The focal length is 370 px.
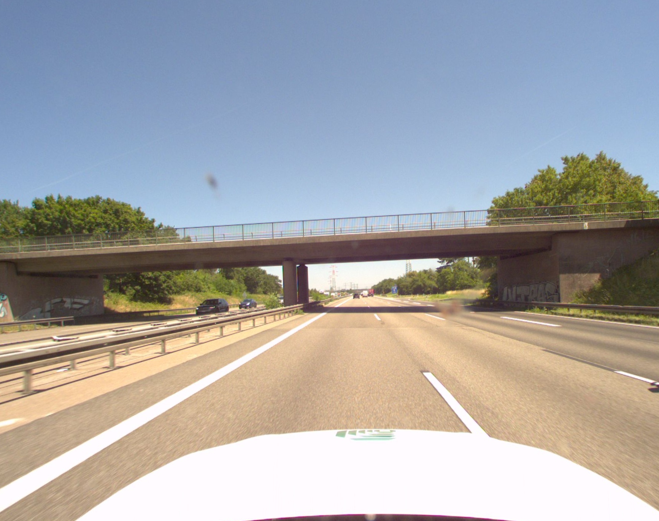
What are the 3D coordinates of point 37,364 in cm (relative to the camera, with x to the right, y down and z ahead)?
(-459, 164, 619)

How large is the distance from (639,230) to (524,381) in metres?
27.6

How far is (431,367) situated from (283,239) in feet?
77.4

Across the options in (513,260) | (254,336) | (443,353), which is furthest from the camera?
(513,260)

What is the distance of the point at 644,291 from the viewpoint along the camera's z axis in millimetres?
19552

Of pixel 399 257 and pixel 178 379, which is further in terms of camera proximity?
pixel 399 257

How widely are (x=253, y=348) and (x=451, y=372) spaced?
596cm

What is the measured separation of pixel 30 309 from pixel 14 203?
35860 mm

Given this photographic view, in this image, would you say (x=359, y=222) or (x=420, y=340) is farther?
(x=359, y=222)

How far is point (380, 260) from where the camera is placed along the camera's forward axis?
38.7 metres

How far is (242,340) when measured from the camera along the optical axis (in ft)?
42.1

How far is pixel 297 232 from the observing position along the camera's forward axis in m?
30.0

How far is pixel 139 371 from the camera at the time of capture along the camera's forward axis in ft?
25.2

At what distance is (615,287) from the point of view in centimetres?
2246

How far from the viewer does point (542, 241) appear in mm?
27606

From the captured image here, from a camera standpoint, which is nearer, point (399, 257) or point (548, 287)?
point (548, 287)

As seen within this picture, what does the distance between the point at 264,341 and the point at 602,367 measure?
9223mm

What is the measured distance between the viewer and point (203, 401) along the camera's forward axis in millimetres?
5390

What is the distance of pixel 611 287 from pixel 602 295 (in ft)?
4.17

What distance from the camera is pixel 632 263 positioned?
2506 centimetres

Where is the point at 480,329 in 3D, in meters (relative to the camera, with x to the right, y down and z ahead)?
(6.44, 2.86, 14.90)

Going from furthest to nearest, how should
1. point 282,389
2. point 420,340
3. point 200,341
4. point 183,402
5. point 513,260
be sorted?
point 513,260 > point 200,341 > point 420,340 > point 282,389 > point 183,402

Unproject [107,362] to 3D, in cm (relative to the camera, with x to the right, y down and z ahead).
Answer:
(-529, 244, 925)
